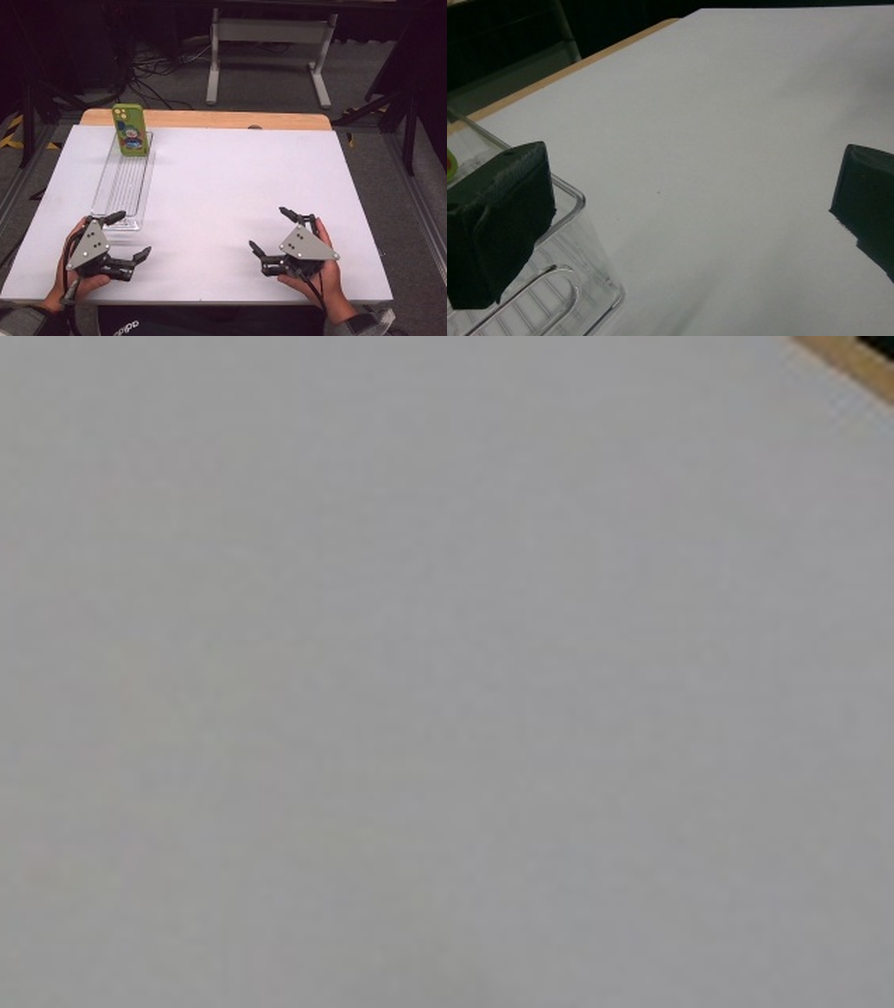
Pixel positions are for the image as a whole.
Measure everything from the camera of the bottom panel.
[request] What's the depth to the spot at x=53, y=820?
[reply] about 0.22 meters
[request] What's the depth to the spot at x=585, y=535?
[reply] about 0.34 meters
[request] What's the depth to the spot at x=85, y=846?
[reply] about 0.22 meters
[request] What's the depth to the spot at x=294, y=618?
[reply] about 0.28 meters
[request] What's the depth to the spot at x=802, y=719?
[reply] about 0.31 meters
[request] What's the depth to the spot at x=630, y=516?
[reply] about 0.35 meters
